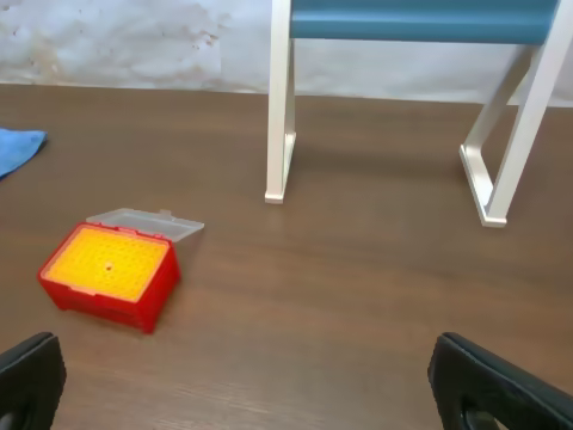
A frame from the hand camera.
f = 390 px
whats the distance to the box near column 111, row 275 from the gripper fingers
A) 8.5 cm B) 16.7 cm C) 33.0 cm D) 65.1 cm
C
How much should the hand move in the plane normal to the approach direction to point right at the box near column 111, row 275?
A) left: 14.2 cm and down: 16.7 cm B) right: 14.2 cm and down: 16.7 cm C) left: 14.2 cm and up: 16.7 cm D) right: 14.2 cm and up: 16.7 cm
A
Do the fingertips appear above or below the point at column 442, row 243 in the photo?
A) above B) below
B
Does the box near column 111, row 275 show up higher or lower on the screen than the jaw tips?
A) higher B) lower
A
